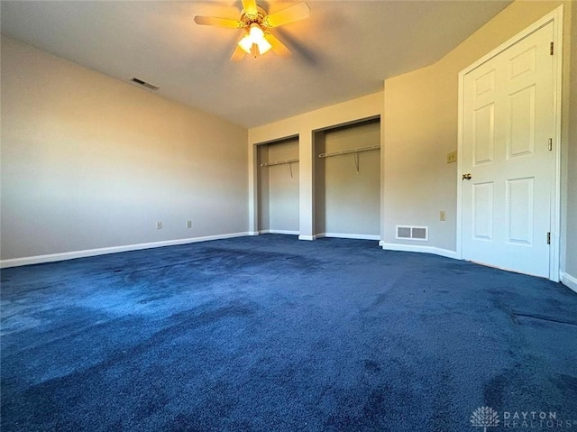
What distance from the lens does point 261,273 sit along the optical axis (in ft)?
7.79

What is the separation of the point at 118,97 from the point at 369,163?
455 centimetres

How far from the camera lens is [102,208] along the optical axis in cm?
349

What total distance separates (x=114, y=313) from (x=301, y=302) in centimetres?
116

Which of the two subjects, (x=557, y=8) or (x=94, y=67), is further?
(x=94, y=67)

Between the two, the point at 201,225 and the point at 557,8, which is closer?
the point at 557,8

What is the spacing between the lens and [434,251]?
3.27 metres

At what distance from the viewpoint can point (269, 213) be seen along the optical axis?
6.54 metres

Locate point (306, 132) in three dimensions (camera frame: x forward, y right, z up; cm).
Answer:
(510, 37, 176)

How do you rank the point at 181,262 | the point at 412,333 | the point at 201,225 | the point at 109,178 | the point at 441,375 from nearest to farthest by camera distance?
1. the point at 441,375
2. the point at 412,333
3. the point at 181,262
4. the point at 109,178
5. the point at 201,225

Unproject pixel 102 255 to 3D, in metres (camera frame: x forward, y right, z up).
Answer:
(3.39, -2.59, -0.55)

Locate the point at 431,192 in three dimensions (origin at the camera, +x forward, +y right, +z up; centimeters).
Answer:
(328, 193, 32)

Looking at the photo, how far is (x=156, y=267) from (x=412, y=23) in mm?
3761

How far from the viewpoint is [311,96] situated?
429cm

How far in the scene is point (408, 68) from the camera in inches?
133

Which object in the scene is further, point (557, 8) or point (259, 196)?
point (259, 196)

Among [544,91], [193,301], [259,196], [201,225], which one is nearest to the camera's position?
[193,301]

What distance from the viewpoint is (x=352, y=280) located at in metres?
2.11

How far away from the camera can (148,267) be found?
2.67 meters

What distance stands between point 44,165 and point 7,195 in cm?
49

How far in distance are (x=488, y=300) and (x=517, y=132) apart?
1.67 meters

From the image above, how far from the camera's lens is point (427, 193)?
333cm

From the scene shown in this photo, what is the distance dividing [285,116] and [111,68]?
3.03m
